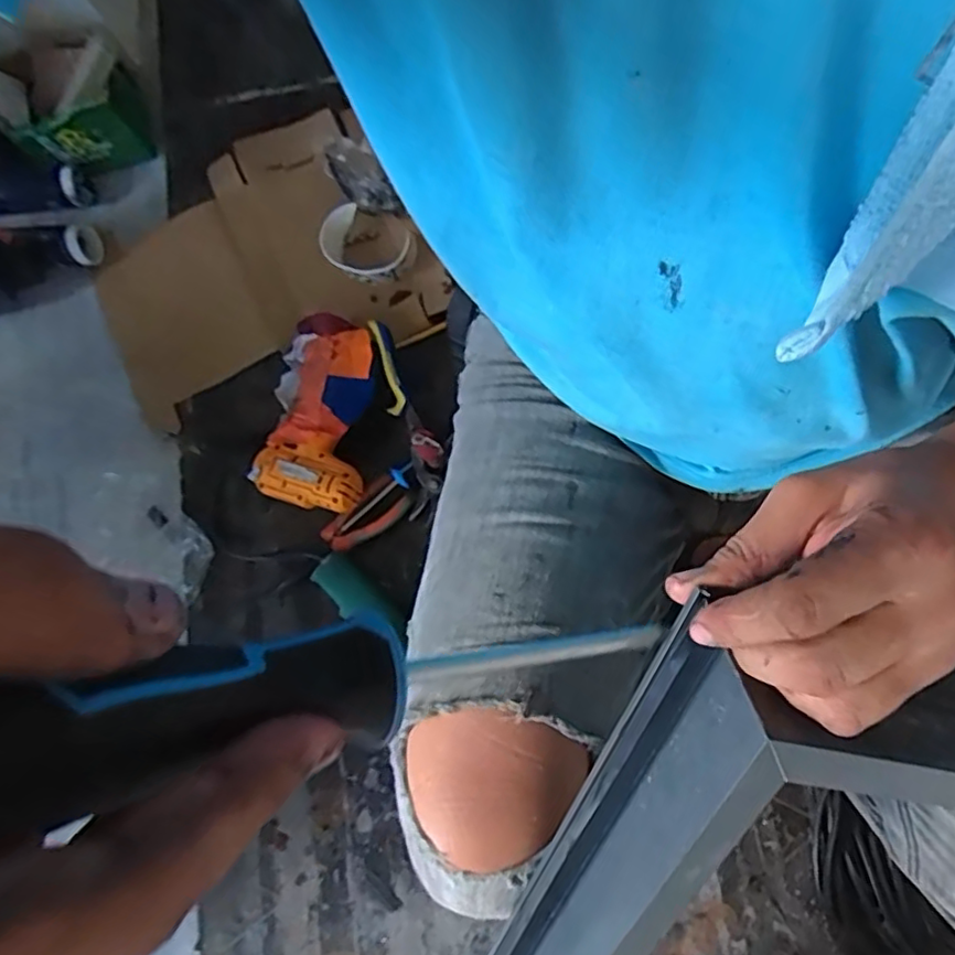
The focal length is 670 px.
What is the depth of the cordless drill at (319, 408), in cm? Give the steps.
Endpoints: (327, 330), (308, 510)
Real size ≈ 21.3 cm
Apparent size = √((327 − 308)² + (510 − 330)²) = 181 px
Depth = focal length × real size / apparent size = 670 × 21.3 / 181 = 78.8 cm
